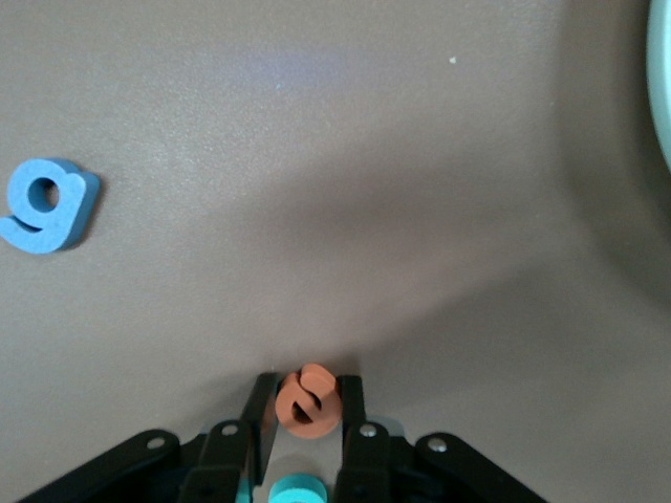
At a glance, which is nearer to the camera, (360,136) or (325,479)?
(360,136)

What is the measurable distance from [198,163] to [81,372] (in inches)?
3.68

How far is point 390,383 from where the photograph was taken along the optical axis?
0.158m

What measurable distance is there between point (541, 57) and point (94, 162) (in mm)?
159

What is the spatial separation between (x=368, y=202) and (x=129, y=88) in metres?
0.091

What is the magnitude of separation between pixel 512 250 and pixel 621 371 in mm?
68

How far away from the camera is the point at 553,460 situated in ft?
0.541

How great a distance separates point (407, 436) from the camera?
162 mm

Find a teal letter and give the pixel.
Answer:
(299, 493)

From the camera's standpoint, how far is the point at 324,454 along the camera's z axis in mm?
163

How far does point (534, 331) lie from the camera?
15.4cm

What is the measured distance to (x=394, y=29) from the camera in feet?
0.444

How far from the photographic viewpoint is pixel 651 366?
157mm

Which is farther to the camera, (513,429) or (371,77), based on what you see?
(513,429)

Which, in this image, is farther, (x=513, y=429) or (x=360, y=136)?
(x=513, y=429)

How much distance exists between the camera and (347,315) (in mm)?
153

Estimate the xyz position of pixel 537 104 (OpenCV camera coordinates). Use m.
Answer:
(0.069, -0.051, 0.139)

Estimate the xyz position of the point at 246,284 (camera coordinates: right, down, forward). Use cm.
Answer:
(-3.4, 1.2, 15.0)
